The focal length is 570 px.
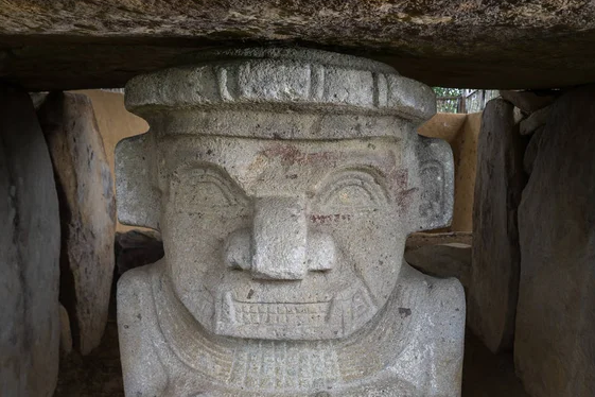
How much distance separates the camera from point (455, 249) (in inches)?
158

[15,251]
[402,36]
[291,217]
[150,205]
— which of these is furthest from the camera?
[15,251]

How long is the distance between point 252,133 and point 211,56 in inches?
9.2

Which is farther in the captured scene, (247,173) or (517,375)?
(517,375)

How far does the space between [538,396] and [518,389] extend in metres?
0.19

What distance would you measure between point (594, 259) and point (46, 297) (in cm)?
226

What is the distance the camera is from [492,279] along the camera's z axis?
10.0 feet

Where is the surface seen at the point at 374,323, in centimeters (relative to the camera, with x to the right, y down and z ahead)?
(24, 39, 177)

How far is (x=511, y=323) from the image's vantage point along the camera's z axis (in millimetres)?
2861

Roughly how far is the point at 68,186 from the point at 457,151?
206 inches

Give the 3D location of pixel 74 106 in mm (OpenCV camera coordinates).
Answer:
(-1160, -478, 2982)

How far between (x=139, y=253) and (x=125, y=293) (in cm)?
223

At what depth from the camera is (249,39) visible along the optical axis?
1383 mm

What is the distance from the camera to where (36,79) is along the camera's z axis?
7.31 feet

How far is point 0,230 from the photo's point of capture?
7.15 ft

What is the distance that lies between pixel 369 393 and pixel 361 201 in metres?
0.57

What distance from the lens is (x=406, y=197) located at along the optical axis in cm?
177

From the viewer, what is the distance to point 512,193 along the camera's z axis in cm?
294

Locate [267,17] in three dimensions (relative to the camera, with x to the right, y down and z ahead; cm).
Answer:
(-5, -33, 106)

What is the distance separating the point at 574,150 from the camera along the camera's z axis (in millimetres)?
2254

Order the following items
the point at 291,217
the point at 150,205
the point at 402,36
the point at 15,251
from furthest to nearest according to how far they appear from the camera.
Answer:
the point at 15,251 → the point at 150,205 → the point at 291,217 → the point at 402,36

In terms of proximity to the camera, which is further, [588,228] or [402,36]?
[588,228]
